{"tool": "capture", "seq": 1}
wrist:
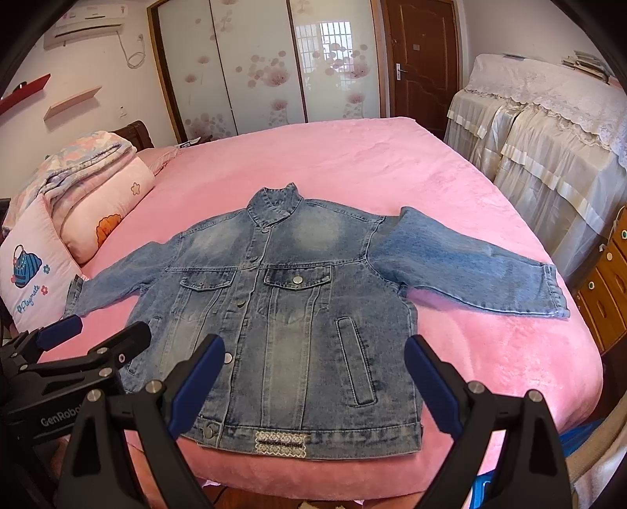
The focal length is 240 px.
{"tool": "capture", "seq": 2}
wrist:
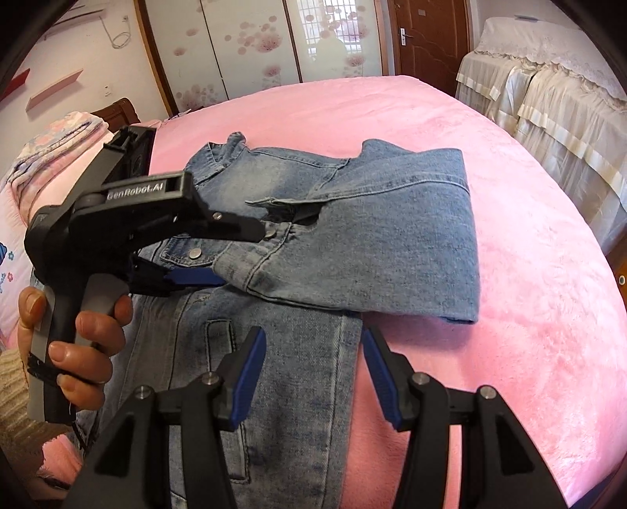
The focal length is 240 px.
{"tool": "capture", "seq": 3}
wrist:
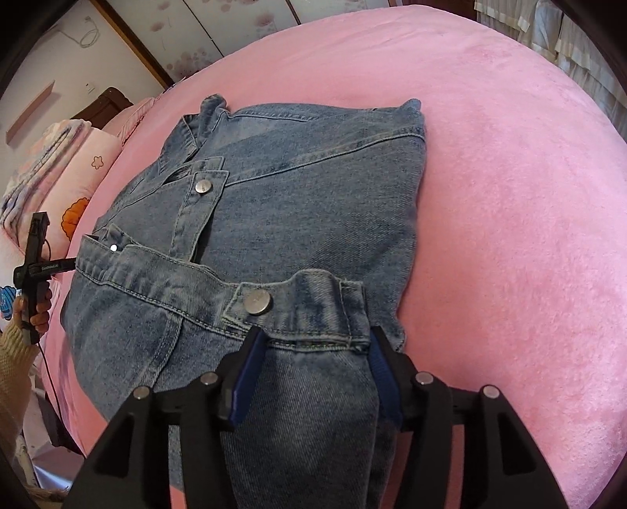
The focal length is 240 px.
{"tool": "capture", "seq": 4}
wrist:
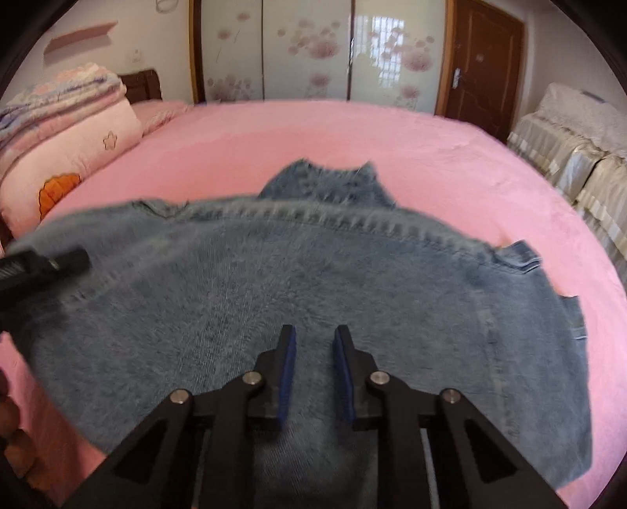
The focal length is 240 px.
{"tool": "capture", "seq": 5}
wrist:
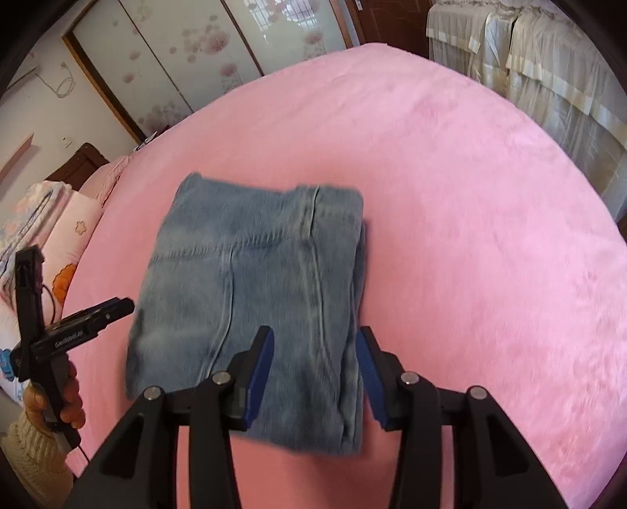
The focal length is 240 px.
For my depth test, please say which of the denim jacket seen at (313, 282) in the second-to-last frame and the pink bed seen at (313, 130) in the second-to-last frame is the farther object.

The pink bed.

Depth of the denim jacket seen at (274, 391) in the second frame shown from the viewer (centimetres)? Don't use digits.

Fifteen centimetres.

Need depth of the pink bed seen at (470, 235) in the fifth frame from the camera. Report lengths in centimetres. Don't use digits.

Nineteen centimetres.

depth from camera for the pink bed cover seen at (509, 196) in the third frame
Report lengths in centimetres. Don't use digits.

Eleven centimetres.

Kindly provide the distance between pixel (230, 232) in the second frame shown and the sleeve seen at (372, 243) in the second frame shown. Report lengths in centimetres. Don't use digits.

Eleven centimetres.

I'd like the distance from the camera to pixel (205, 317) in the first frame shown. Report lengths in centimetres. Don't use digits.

Thirty-nine centimetres.

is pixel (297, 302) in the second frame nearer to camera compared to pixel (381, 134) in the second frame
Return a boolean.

True

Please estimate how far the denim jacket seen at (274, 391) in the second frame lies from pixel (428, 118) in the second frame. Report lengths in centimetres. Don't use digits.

Sixty-three centimetres.

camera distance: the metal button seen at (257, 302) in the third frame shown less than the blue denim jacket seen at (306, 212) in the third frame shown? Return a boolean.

True

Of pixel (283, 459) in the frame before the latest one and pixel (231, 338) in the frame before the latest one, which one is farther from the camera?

Pixel (231, 338) in the frame before the latest one.

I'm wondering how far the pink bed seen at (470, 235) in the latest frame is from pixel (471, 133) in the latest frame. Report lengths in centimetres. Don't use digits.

Twenty centimetres.

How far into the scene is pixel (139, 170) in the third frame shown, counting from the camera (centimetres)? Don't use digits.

Forty centimetres.

